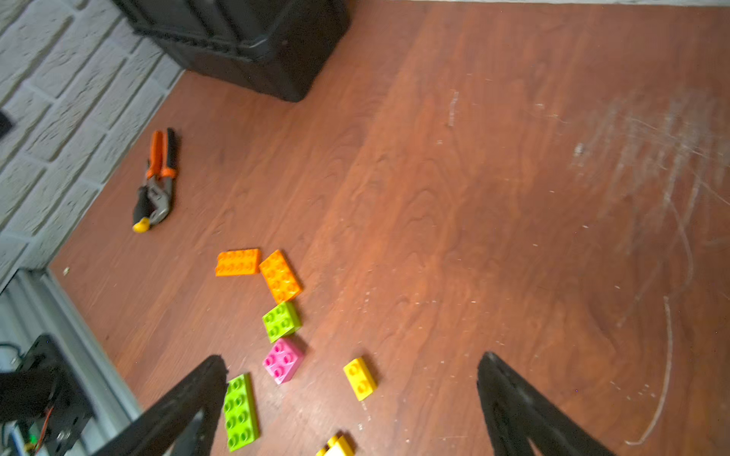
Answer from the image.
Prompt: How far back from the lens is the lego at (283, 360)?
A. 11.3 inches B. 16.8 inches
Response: A.

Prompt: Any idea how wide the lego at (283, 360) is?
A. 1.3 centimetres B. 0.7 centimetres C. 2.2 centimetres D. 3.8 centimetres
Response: D.

